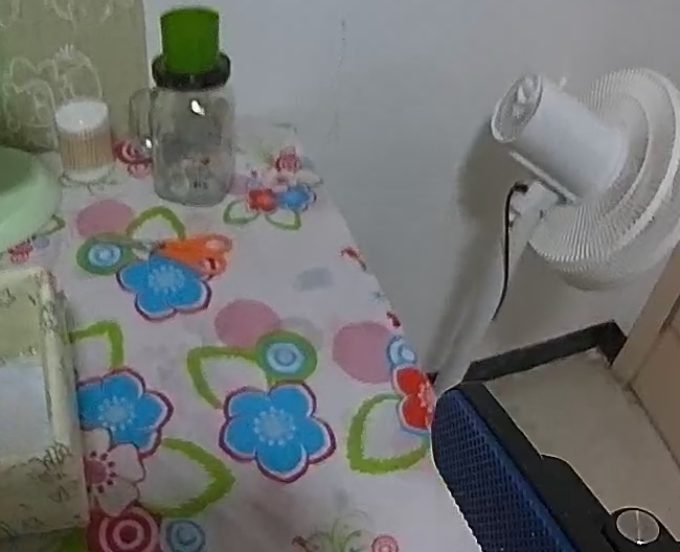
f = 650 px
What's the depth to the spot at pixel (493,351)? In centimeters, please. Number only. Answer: 138.7
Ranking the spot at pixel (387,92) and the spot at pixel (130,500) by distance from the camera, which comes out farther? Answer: spot at pixel (387,92)
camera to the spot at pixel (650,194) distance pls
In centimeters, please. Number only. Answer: 68.5
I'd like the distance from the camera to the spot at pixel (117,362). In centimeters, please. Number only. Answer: 47.2
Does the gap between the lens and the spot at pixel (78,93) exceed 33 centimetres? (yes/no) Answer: Yes.
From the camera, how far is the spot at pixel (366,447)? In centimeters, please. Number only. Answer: 45.2
